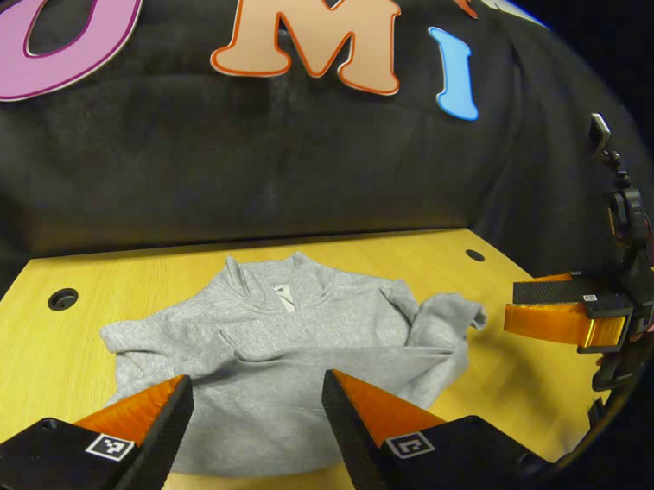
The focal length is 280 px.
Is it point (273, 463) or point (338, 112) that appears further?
point (338, 112)

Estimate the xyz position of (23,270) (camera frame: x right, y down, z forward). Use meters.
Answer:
(-0.494, 0.037, 0.246)

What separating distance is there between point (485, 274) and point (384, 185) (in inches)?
11.90

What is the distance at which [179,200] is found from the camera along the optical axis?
354mm

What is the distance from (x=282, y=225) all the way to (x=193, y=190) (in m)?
0.159

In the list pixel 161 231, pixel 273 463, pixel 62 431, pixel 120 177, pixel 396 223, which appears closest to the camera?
pixel 62 431

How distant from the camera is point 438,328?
29.4 centimetres

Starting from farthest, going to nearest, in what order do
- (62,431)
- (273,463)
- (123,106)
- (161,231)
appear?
(161,231)
(123,106)
(273,463)
(62,431)

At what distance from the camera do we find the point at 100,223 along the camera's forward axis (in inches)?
12.29

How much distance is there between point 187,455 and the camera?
0.435ft

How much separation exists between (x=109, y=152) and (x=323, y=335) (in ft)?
1.248

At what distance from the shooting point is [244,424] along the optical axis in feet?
0.587

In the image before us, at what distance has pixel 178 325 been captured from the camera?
24.2cm

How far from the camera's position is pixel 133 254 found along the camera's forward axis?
0.360m

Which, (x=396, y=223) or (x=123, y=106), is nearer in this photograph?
(x=123, y=106)

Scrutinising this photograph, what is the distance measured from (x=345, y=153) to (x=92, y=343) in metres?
0.464

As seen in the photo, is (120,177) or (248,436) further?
(120,177)

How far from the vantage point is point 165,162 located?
31.1cm

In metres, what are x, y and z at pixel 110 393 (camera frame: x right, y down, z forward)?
(-0.197, 0.163, 0.165)

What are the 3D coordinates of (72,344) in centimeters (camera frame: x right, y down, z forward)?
(-27.9, 12.8, 19.1)

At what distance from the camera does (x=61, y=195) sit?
0.253 m

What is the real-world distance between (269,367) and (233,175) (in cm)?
29.3

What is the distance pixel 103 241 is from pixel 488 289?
2.283 ft
